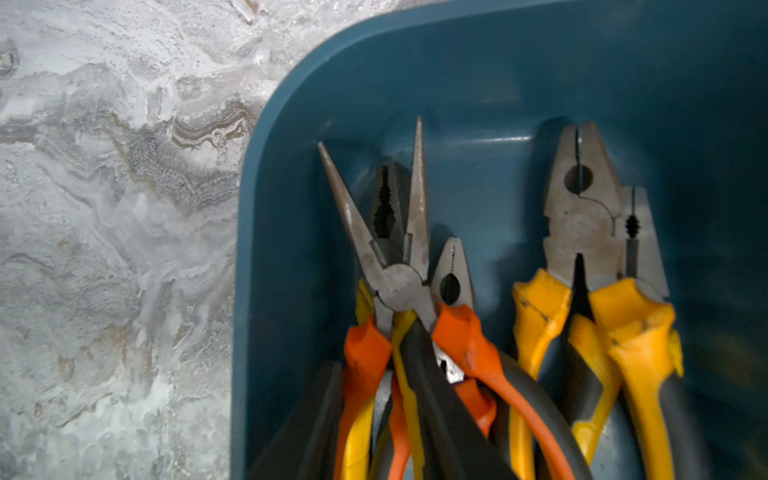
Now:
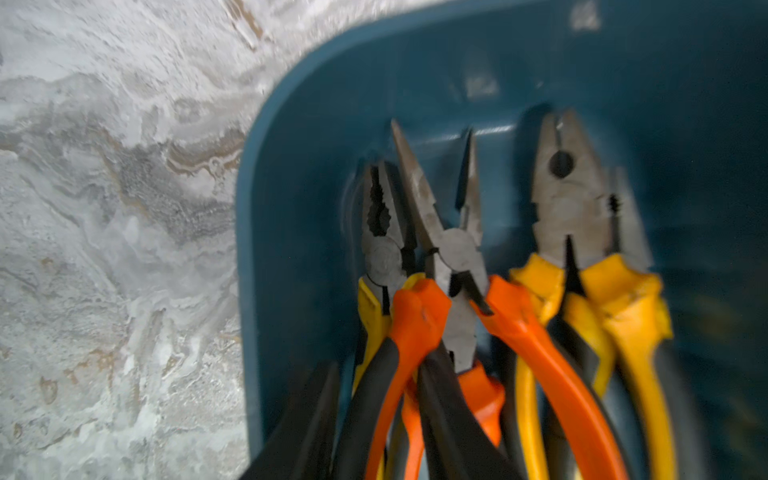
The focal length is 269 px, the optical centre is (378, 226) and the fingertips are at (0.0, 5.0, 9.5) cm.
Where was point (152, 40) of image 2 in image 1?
[155, 25]
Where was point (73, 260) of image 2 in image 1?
[87, 240]
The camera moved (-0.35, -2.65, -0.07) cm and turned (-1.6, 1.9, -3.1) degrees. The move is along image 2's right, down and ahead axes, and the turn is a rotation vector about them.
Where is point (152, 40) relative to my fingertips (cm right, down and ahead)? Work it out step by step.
Same point in image 1: (155, 25)
Lens distortion: small
Corrected for the turn = (155, 25) rotated by (1.6, -1.9, 3.1) degrees = (146, -6)
Parallax in y = -6 - 40 = -46 px
Pixels from centre = -6 - 226 = -232 px
Depth = (focal length · move down - pixels from centre · move ahead) / parallax = (269 · (-2.65) - (-232) · (-0.07)) / (-46) = (-712.85 - 16.24) / (-46) = -729.09 / (-46) = 15.8 cm
Right of the camera ≈ -13.4 cm
Down from the camera ≈ -10.3 cm
Offset = (right, down, depth) - fingertips = (-13.4, -10.3, 15.8) - (0.0, 5.0, 9.5) = (-13.4, -15.3, 6.3) cm
Between the fingers? no
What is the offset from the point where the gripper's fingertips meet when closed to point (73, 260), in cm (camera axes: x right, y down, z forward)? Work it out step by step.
Same point in image 1: (87, 240)
Lens distortion: small
Corrected for the turn = (87, 240) rotated by (1.6, -1.9, 3.1) degrees = (67, 216)
Parallax in y = 216 - 260 = -44 px
Pixels from centre = 216 - 226 = -10 px
Depth = (focal length · move down - pixels from centre · move ahead) / parallax = (269 · (-2.65) - (-10) · (-0.07)) / (-44) = (-712.85 - 0.7) / (-44) = -713.55 / (-44) = 16.2 cm
Right of the camera = (x - centre x) · depth / focal length = (73 - 378) · 16.2 / 269 = -18.4 cm
Down from the camera = (y - centre y) · depth / focal length = (260 - 226) · 16.2 / 269 = 2.0 cm
Offset = (right, down, depth) - fingertips = (-18.4, 2.0, 16.2) - (0.0, 5.0, 9.5) = (-18.4, -3.0, 6.7) cm
Between the fingers? no
